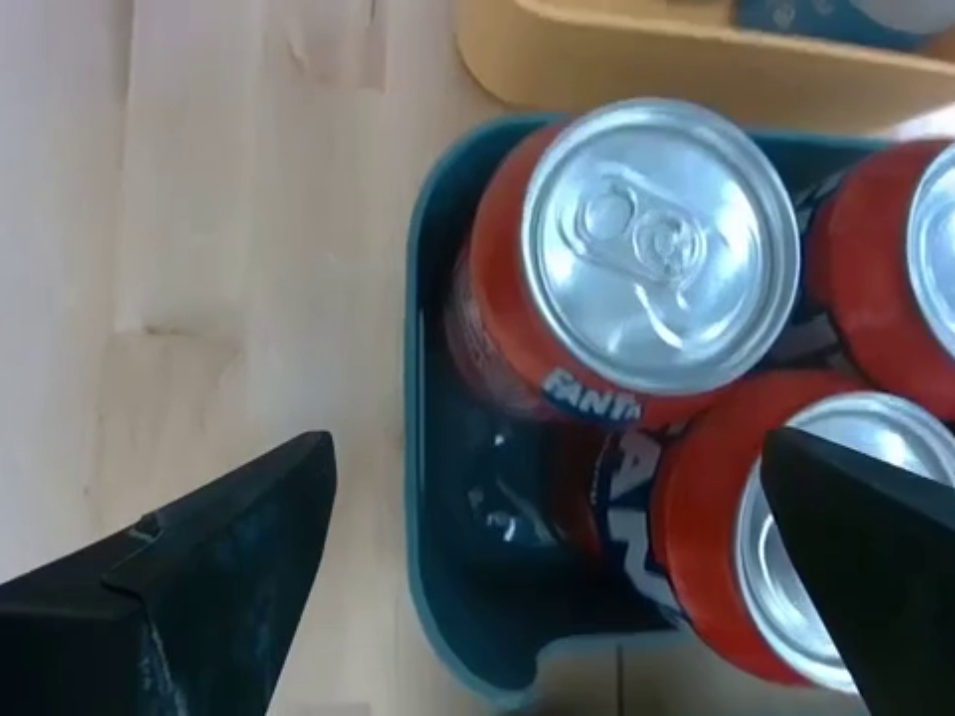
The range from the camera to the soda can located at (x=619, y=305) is 11.5 centimeters.
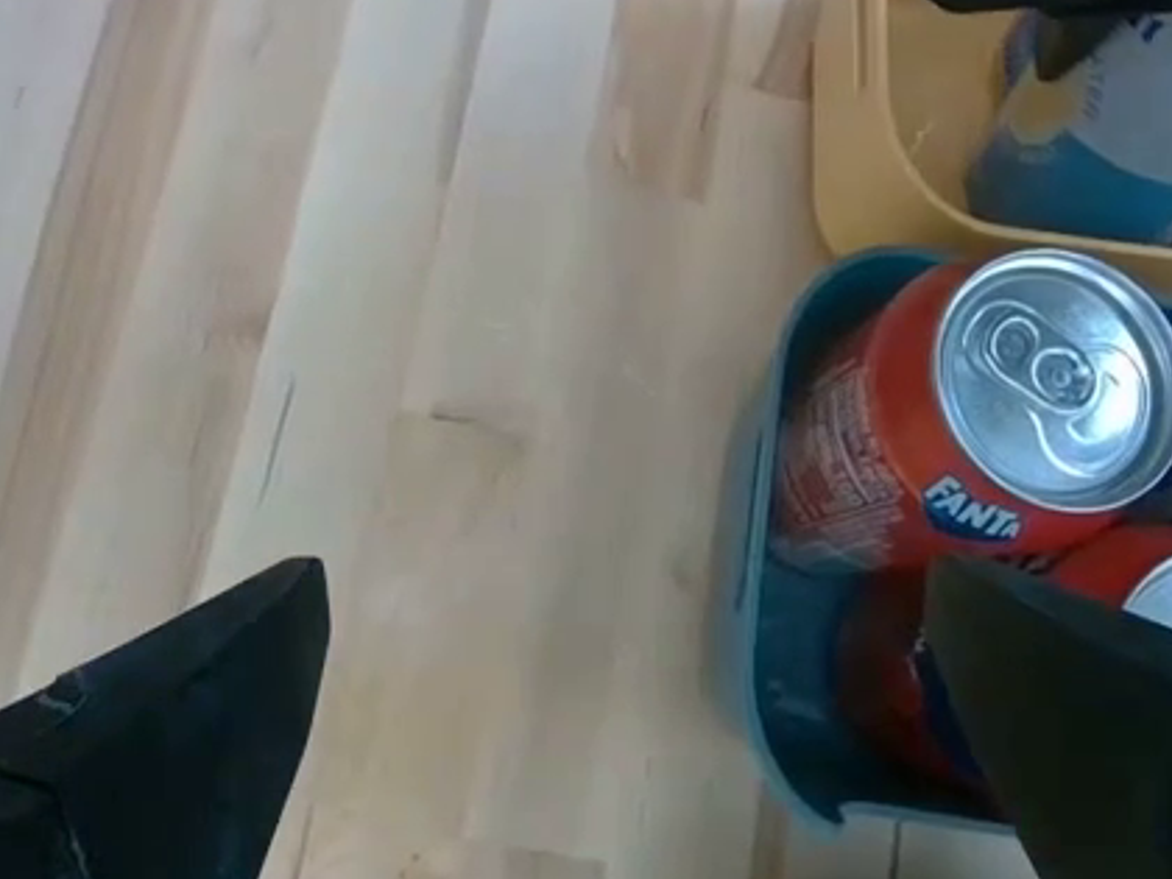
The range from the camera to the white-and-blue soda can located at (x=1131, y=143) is 22.9 centimeters.
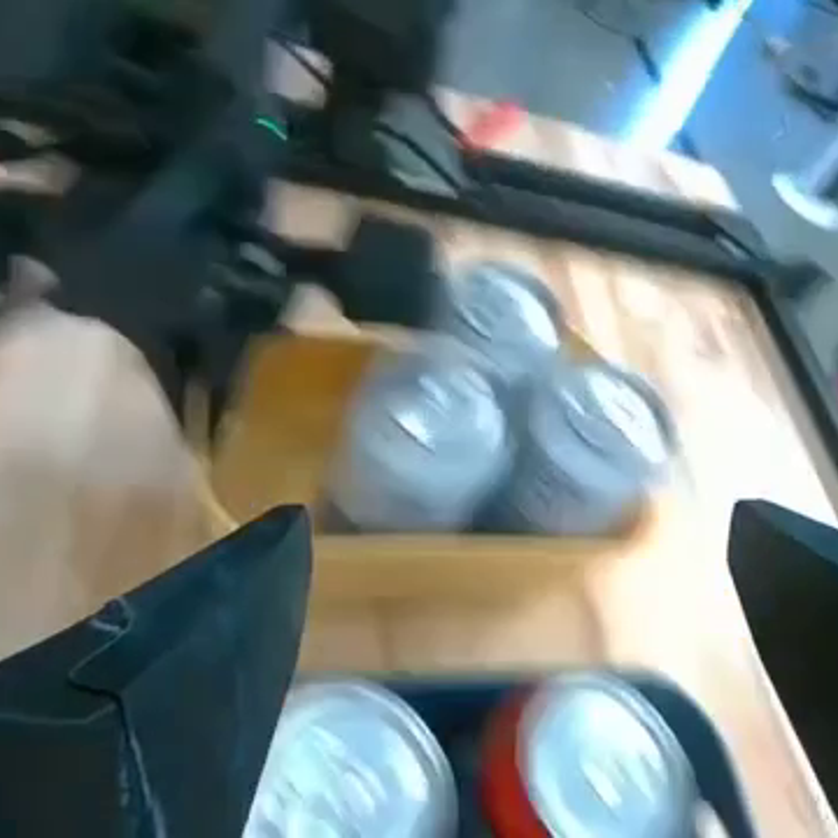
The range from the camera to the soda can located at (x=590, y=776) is 21.6 centimeters.
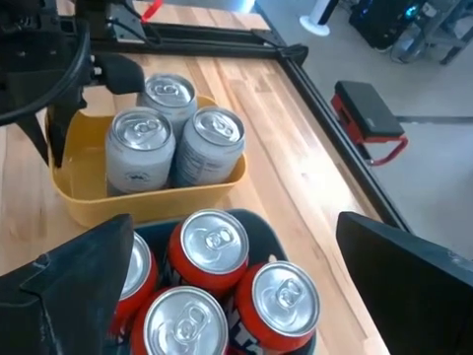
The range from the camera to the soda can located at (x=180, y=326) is 20.0 centimeters.
